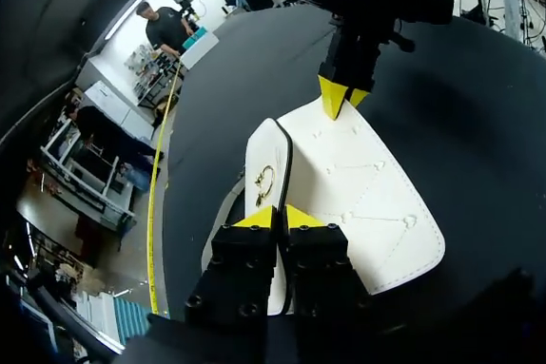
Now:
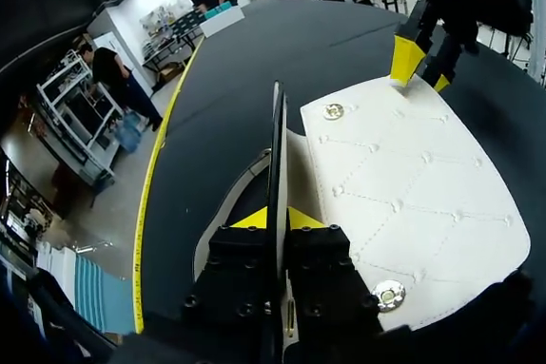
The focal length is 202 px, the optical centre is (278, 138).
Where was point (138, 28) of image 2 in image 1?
[124, 71]
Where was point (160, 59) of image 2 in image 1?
[153, 95]
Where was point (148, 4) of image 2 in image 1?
[128, 45]
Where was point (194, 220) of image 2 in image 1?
[199, 243]
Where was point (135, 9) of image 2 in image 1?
[117, 53]
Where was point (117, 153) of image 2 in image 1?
[133, 194]
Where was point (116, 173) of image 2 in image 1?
[136, 213]
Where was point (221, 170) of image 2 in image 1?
[212, 199]
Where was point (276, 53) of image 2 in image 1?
[246, 78]
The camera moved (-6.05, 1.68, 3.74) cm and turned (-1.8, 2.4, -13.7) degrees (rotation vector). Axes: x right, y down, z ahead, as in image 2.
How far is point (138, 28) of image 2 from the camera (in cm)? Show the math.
In image 1: (124, 71)
Lens distortion: too large to triangulate
Estimated depth ≈ 405.1 cm
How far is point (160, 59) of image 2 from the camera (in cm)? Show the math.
In image 1: (153, 95)
Lens distortion: too large to triangulate
Estimated depth ≈ 458.6 cm
